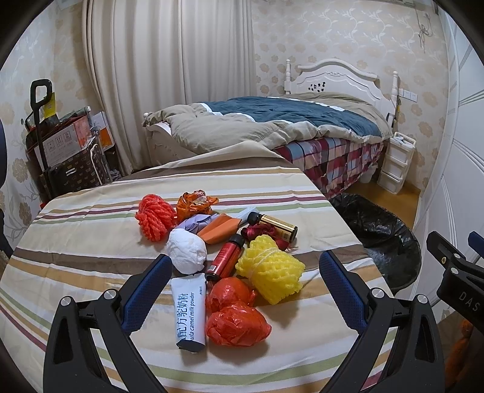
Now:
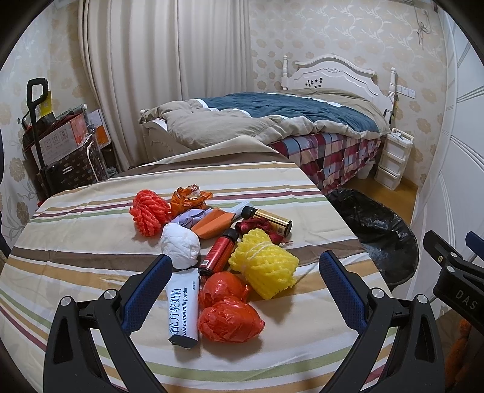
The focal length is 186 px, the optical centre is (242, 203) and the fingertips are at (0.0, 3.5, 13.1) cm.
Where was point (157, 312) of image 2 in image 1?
[163, 317]
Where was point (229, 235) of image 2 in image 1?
[235, 240]
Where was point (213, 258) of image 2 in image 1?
[220, 264]
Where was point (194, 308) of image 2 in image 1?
[202, 313]
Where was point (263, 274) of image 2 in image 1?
[270, 280]
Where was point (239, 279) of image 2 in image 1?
[245, 284]
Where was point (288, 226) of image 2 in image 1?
[294, 232]
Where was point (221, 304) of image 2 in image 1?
[229, 309]
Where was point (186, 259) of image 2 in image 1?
[193, 264]
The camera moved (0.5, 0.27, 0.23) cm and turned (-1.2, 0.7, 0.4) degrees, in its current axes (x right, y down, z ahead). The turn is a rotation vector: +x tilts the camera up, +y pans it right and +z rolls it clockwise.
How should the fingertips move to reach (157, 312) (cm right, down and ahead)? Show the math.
Match in image 1: (163, 317)
Lens distortion: too large to triangulate
Depth by eye ≈ 15.5 cm
Right of the camera ≈ -9.0 cm
Down from the camera ≈ 11.5 cm
Offset = (right, down, depth) - fingertips = (-9.0, 11.5, 15.5) - (0.0, 3.5, 13.1) = (-9.0, 8.0, 2.4) cm
Is that point where the fingertips would close? no
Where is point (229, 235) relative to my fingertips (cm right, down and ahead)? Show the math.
Match in image 1: (235, 240)
Lens distortion: small
Corrected for the turn = (235, 240) rotated by (1.2, -0.7, -0.4) degrees = (233, 236)
Shift in x = 233 - 229 = 4 px, too small to triangulate
Depth by eye ≈ 22.1 cm
Right of the camera ≈ -1.7 cm
Down from the camera ≈ 3.9 cm
Offset = (right, down, depth) - fingertips = (-1.7, 3.9, 22.1) - (0.0, 3.5, 13.1) = (-1.7, 0.4, 9.0) cm
Is that point where the fingertips would close? no
